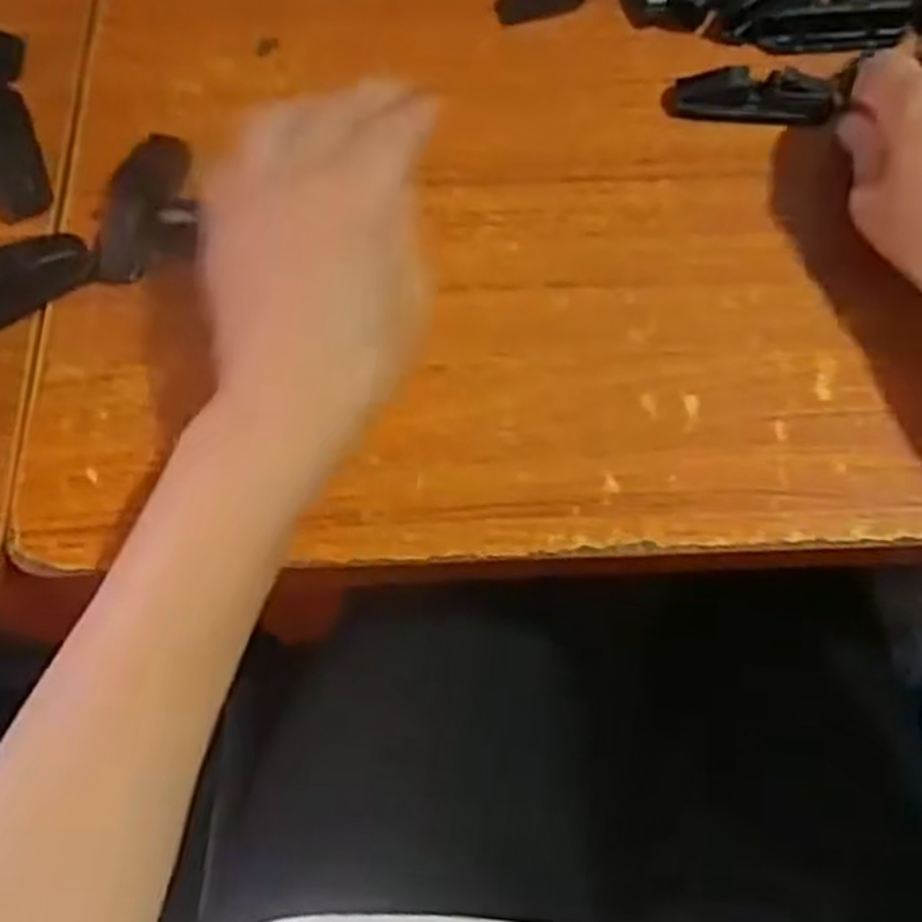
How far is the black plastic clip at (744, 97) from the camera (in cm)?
47.4
